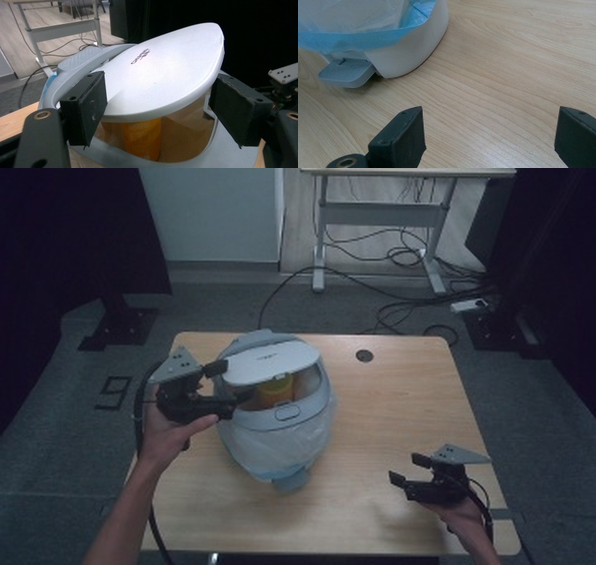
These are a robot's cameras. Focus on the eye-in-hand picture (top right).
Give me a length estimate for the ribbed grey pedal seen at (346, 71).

Approx. 7.2 cm.

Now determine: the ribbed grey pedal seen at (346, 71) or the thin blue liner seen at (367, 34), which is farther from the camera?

The ribbed grey pedal.

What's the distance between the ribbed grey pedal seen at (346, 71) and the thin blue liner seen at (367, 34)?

Approx. 7.2 cm.

